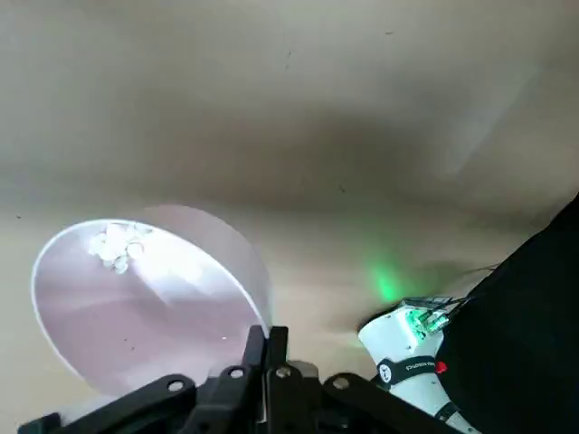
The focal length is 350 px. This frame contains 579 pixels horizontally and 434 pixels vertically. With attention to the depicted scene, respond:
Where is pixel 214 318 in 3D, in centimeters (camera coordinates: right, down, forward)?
(-4.6, 6.1, 21.3)

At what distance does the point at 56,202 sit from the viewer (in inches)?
15.54

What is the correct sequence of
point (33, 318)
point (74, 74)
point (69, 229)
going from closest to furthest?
point (69, 229) → point (74, 74) → point (33, 318)

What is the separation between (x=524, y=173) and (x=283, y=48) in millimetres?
467

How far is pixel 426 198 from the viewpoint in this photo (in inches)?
21.93

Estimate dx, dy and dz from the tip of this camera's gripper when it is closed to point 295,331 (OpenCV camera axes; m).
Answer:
(0.019, 0.196, 0.622)

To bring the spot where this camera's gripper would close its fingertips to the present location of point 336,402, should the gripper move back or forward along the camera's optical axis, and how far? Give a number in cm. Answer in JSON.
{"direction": "back", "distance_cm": 5.8}

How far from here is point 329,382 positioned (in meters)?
0.104

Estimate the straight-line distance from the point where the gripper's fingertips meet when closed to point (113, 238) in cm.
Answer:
9.4

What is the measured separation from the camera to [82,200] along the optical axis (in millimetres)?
402

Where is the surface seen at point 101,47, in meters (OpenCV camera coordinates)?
(-0.162, -0.147, 0.299)

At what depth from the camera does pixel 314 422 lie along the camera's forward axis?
82 millimetres

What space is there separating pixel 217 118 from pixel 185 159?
0.063 m

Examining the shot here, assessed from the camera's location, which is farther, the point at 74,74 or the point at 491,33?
the point at 491,33

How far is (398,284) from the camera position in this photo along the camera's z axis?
74.2 cm

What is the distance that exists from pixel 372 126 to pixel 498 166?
25.7 centimetres

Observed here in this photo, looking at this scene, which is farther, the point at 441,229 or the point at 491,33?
the point at 441,229

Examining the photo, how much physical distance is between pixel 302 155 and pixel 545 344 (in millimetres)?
622

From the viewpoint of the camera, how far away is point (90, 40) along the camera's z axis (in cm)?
29.3

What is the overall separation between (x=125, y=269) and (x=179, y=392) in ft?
0.381

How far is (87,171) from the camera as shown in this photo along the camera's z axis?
37.7cm

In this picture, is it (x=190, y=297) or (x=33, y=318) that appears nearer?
(x=190, y=297)

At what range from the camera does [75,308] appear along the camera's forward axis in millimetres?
177

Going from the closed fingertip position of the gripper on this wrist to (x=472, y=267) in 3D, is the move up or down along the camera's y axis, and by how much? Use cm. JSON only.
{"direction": "down", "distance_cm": 5.3}

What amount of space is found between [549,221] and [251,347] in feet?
2.615

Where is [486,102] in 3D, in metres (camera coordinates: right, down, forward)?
(0.251, -0.149, 0.447)

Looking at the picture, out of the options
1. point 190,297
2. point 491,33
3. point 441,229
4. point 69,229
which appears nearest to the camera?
point 69,229
